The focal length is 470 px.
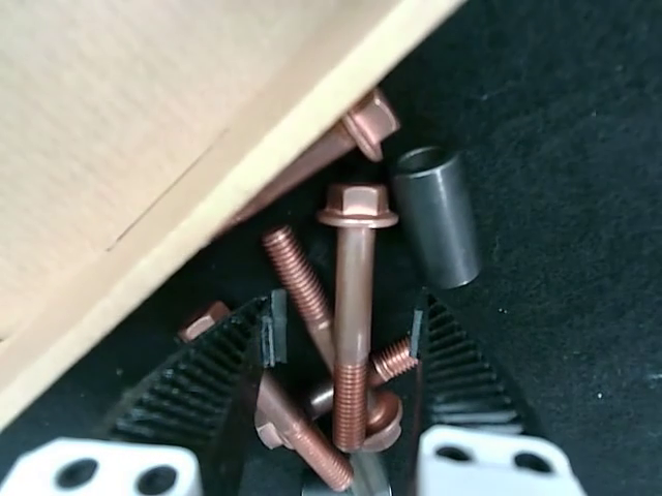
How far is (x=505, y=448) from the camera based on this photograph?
0.250 ft

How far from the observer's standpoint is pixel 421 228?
0.122 meters

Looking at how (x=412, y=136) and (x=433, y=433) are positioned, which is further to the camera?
(x=412, y=136)

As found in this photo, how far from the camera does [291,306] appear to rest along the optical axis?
0.461ft

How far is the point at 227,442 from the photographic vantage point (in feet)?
0.292

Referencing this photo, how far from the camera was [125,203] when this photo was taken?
0.124 metres

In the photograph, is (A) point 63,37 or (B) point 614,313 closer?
(A) point 63,37

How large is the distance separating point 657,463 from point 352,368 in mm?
137

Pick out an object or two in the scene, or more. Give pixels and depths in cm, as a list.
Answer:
- cardboard box [156,135]: 11.6 cm
- dark loose sleeve [440,217]: 11.9 cm

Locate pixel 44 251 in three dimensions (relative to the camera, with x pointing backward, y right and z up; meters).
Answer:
(-0.131, -0.076, -0.003)

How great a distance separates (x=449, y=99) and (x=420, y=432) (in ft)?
0.265

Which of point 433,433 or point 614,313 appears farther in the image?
point 614,313

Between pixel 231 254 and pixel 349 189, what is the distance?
4.1cm

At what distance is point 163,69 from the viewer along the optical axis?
0.360 feet

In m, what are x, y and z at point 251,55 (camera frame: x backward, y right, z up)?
(-0.108, -0.016, 0.042)

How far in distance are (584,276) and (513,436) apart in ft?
0.271

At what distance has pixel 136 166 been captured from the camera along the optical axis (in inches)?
4.73

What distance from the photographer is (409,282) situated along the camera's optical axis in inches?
5.57
